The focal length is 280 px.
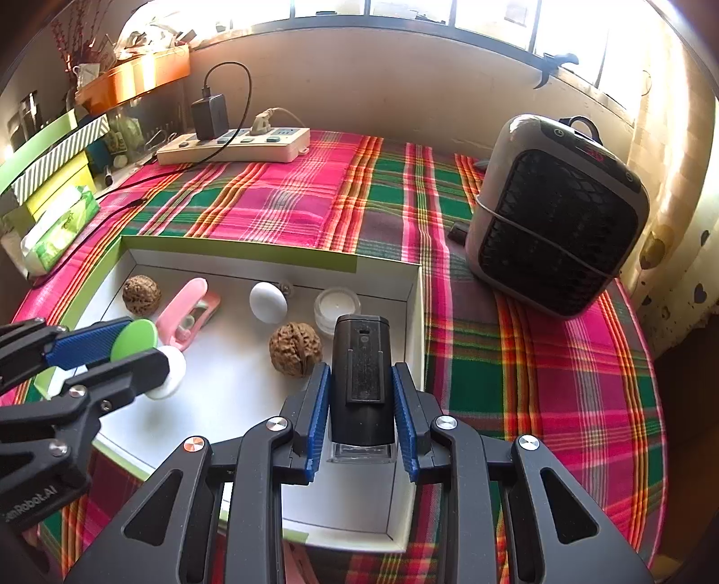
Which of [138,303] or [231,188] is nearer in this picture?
[138,303]

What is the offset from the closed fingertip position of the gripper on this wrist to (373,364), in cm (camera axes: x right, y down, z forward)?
(0.5, -1.1, -1.9)

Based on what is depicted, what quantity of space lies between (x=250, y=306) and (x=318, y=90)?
446mm

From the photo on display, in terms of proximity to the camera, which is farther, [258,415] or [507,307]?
[507,307]

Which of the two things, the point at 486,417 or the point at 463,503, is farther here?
the point at 486,417

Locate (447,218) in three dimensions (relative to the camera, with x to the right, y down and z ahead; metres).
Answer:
(0.089, -0.082, 0.256)

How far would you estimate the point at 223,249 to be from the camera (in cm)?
16.7

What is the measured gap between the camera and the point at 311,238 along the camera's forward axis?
220 mm

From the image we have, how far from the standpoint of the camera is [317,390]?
0.098m

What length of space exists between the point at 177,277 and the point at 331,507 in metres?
0.191

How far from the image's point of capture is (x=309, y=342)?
5.48 inches

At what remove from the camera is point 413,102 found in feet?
1.229

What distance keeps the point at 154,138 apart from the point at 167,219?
353 millimetres

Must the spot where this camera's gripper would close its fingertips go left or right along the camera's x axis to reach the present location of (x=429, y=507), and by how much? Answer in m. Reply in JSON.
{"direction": "right", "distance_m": 0.036}

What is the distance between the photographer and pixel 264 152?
30.2 centimetres

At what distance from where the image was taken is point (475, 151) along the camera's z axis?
409 millimetres

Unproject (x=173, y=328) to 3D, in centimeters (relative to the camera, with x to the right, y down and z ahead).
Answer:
(-10.7, 1.6, 13.5)

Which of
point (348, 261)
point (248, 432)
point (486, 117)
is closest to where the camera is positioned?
point (248, 432)

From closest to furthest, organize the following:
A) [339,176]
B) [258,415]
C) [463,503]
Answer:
[463,503] → [258,415] → [339,176]

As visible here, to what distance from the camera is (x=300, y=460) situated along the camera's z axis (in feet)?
0.224

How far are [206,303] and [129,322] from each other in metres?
0.056

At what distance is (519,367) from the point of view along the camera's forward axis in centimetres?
15.8

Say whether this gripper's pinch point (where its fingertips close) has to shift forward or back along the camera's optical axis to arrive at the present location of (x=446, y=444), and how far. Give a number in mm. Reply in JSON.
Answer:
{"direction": "back", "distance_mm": 57}

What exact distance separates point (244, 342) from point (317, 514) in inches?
4.21

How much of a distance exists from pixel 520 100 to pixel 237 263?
485 mm

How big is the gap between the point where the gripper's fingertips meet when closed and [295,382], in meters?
0.040

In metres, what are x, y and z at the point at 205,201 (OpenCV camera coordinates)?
(-0.163, -0.108, 0.252)
